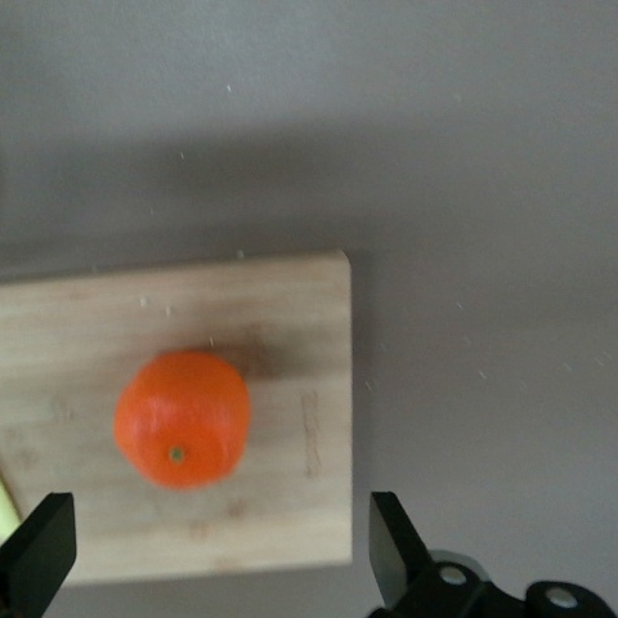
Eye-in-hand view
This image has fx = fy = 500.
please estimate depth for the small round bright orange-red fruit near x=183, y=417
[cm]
24.4
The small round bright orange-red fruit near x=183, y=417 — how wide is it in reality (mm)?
72
